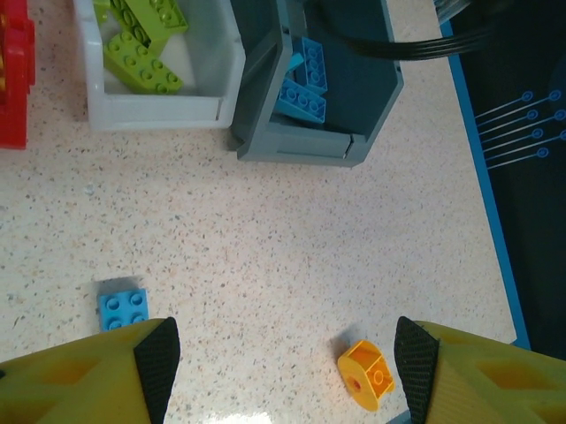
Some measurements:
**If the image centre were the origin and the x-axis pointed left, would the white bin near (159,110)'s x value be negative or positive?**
positive

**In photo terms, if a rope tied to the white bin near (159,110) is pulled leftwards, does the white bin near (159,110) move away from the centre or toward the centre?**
away from the centre

